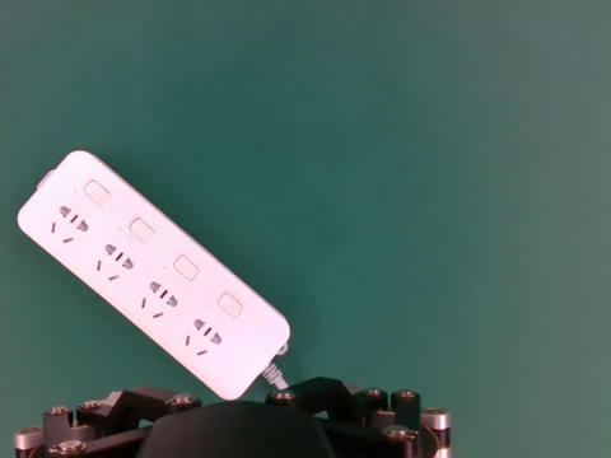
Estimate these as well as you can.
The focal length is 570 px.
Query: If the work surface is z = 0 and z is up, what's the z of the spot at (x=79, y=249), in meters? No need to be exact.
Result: It's 0.02 m up.
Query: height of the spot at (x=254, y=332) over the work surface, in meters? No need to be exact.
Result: Its height is 0.03 m.
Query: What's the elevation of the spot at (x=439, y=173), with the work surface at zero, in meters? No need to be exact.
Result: Its height is 0.00 m.
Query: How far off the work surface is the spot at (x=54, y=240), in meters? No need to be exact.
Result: It's 0.02 m up.
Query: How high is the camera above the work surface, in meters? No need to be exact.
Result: It's 0.45 m up.
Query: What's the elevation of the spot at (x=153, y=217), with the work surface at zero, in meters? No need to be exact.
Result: It's 0.02 m up.
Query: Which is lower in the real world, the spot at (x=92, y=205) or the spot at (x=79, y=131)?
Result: It's the spot at (x=79, y=131).
